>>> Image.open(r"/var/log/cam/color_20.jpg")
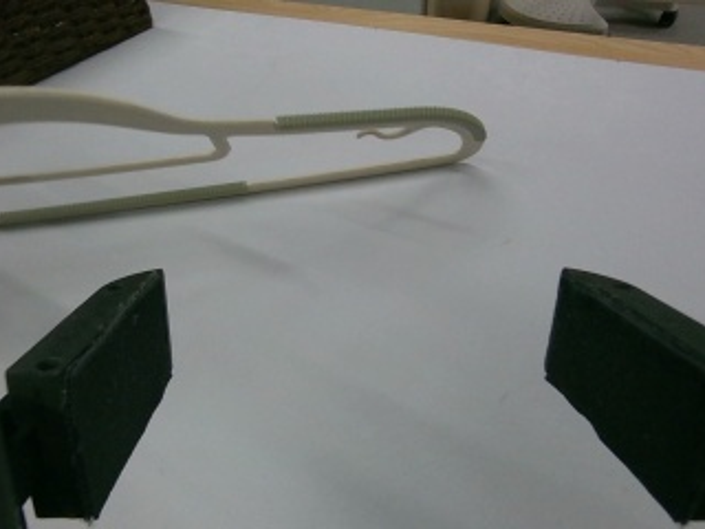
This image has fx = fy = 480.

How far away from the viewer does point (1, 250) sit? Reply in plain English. The image puts point (1, 250) at a depth of 25cm.
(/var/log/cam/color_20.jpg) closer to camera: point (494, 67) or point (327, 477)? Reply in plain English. Checking point (494, 67) against point (327, 477), the one with less depth is point (327, 477).
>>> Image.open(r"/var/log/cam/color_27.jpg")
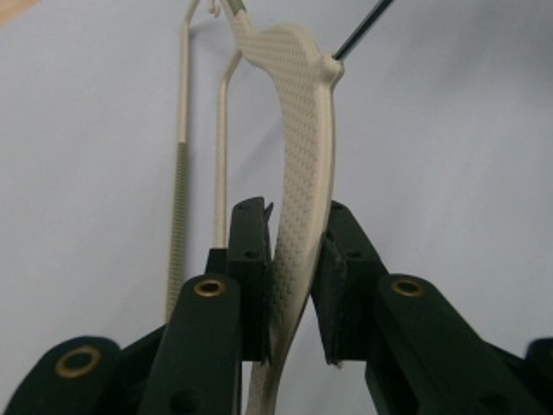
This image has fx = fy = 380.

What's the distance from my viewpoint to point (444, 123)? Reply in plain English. Looking through the camera, point (444, 123) is about 23cm away.
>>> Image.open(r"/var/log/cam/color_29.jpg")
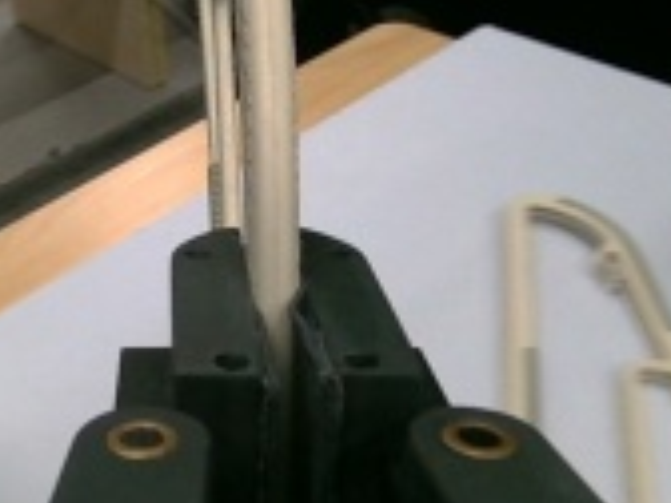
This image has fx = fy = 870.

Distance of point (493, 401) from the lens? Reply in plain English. The distance from the camera to point (493, 401) is 47cm.
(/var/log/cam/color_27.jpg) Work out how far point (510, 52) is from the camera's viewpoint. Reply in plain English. Seen from the camera, point (510, 52) lies at a depth of 25cm.
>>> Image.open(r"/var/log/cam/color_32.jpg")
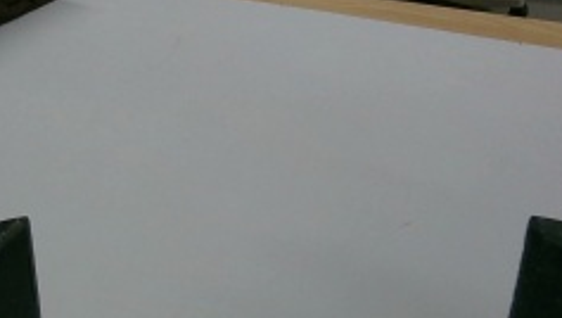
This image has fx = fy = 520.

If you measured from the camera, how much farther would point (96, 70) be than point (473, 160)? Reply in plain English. Point (96, 70) is more remote from the camera than point (473, 160) by 11cm.
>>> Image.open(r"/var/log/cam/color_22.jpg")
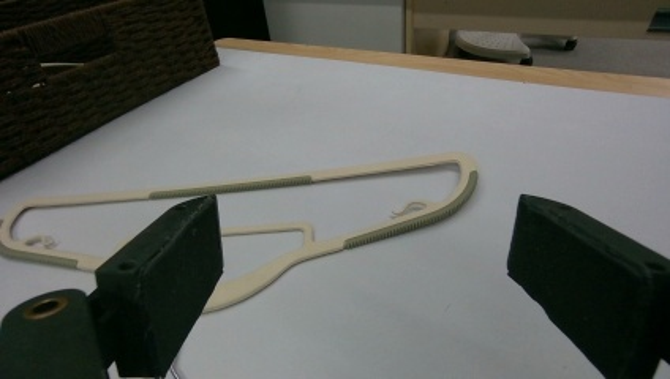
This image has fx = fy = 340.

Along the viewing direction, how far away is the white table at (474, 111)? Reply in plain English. From where the picture was taken, the white table at (474, 111) is about 35cm away.
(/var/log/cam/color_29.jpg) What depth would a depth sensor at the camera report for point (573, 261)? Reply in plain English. In camera coordinates, point (573, 261) has a depth of 55cm.
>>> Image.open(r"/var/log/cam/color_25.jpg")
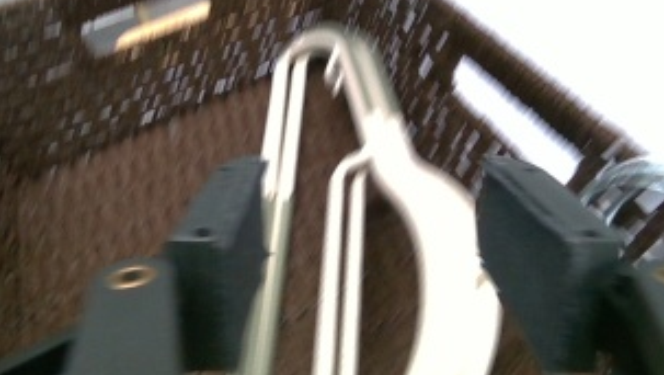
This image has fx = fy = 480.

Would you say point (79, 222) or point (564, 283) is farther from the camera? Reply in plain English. In terms of distance to the camera, between point (79, 222) and point (564, 283) the larger belongs to point (79, 222).
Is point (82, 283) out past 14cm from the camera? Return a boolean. true
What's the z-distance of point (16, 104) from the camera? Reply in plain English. The depth at point (16, 104) is 28cm.
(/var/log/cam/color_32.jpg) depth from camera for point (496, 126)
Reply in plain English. The depth at point (496, 126) is 32cm.
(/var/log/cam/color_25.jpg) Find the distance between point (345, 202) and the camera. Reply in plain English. The estimated depth of point (345, 202) from the camera is 30cm.
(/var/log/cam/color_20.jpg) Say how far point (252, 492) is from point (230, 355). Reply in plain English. Straight-line distance, point (252, 492) to point (230, 355): 6cm.
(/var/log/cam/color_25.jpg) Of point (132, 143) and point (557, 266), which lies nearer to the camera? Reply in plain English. Of point (132, 143) and point (557, 266), nearest the camera position is point (557, 266).
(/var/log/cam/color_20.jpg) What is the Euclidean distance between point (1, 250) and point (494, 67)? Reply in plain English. Measured in 3D, the distance from point (1, 250) to point (494, 67) is 35cm.
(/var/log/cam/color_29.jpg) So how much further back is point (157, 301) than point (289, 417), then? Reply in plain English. From the viewpoint, point (157, 301) is farther than point (289, 417) by approximately 42cm.
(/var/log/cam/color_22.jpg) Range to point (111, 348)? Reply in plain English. Relative to the camera, point (111, 348) sits at a depth of 6cm.
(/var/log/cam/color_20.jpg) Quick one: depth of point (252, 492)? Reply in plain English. The camera is separated from point (252, 492) by 16cm.
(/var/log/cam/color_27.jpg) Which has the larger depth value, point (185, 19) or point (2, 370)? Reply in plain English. Between point (2, 370) and point (185, 19), the one that lies farther from the camera is point (185, 19).
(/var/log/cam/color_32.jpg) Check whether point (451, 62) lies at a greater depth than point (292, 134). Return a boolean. true
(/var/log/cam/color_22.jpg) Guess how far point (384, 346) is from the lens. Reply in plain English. The z-distance from the camera to point (384, 346) is 18cm.
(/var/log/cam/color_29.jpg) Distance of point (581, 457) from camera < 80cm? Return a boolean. true
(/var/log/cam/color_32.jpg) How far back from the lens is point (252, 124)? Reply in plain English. The camera sees point (252, 124) at a depth of 33cm.
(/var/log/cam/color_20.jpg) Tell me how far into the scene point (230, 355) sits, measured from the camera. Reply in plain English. Point (230, 355) appears at a camera distance of 20cm.
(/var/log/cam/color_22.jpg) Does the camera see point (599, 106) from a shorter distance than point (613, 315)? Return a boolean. false
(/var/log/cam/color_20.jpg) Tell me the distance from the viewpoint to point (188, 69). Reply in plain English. In camera coordinates, point (188, 69) has a depth of 41cm.
